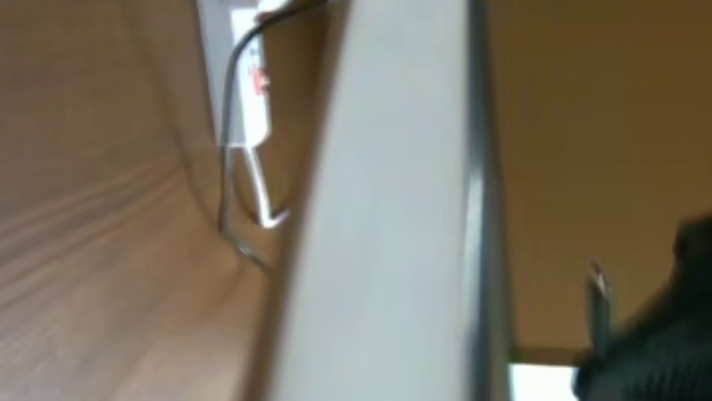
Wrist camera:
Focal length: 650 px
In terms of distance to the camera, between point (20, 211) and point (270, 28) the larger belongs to point (270, 28).
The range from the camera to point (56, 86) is 33 centimetres.
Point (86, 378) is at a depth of 35 centimetres.
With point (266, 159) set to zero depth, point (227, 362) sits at -10 centimetres.
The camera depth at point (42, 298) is 32 centimetres.
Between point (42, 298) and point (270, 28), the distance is 39 centimetres.
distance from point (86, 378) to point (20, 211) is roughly 10 centimetres
